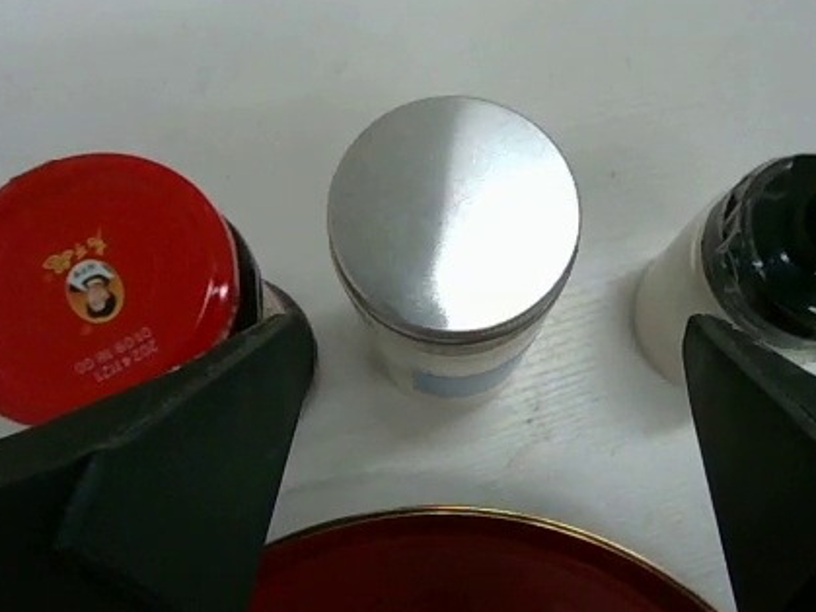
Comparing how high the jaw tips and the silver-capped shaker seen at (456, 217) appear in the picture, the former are lower.
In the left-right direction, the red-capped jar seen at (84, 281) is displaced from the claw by 9 centimetres to the left.
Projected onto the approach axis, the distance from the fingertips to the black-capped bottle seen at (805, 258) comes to 5 centimetres.
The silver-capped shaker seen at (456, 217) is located 3 centimetres from the end effector's fingertips.
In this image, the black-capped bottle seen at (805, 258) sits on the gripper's right.
